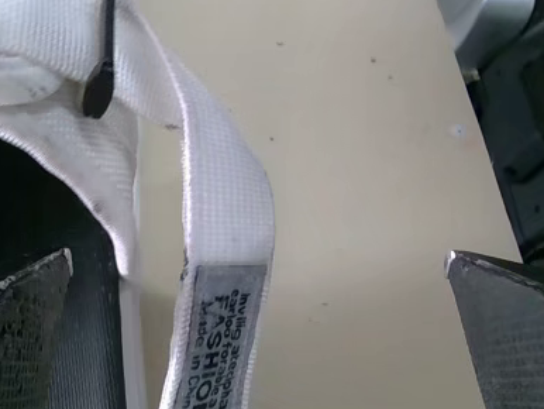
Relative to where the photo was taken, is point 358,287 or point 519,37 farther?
point 519,37

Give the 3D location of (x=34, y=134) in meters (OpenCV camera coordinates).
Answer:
(-0.042, -0.012, 0.094)

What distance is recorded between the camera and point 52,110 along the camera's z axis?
0.097m

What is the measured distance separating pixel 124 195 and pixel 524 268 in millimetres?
72

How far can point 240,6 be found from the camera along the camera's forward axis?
21.4 cm

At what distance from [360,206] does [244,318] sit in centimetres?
9.5

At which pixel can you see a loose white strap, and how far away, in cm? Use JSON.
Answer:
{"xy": [214, 312], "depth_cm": 9.3}

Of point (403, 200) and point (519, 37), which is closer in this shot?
point (403, 200)

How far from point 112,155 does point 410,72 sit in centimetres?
14.6

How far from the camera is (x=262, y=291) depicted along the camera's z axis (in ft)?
0.318

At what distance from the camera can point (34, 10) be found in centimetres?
9.8

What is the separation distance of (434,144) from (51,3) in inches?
5.73

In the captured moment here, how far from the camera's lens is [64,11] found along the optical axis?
10.1 cm

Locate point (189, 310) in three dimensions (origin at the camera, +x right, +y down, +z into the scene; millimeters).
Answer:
(-14, 18, 91)

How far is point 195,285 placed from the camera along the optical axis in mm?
88

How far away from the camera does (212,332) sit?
3.71 inches

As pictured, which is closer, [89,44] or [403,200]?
[89,44]

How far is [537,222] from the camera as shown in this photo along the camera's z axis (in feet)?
1.111
